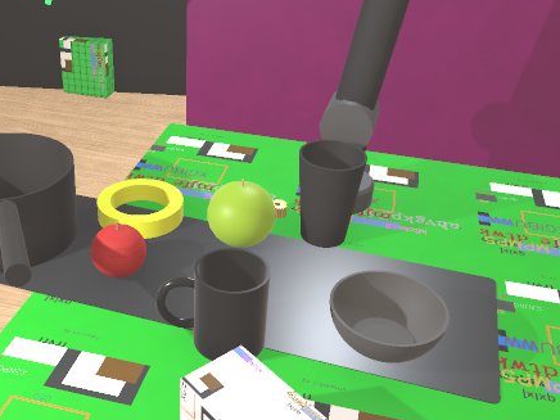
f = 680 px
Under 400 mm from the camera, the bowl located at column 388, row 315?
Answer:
nope
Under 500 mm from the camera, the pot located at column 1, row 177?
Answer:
nope
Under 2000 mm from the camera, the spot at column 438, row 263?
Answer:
yep
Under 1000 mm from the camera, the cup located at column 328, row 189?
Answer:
yep
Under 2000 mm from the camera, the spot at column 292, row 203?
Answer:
yep
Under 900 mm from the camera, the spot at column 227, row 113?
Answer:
nope
